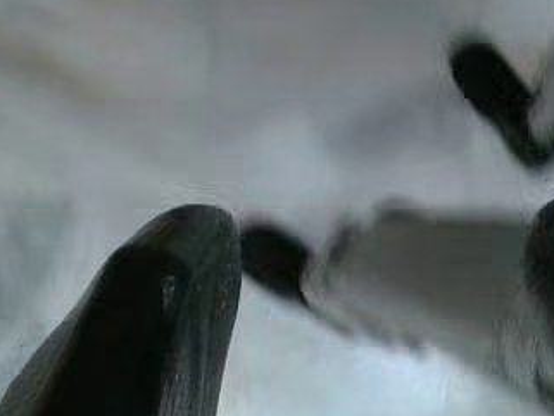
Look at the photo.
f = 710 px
Guess how far point (71,38) is from the lens. Tell me briefly.
That's 84.3 cm.
Guess how far point (342,40) is from the lens. Tell me briefly.
The camera is 86.1 cm from point (342,40).
Depth reading at point (156,9)? Tell me briefly.
Close to 84.8 cm.
